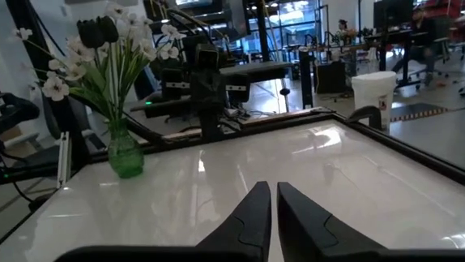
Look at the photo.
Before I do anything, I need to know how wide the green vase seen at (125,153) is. 2.7 inches
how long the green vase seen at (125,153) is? 5.3 inches
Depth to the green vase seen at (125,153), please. 23.1 inches
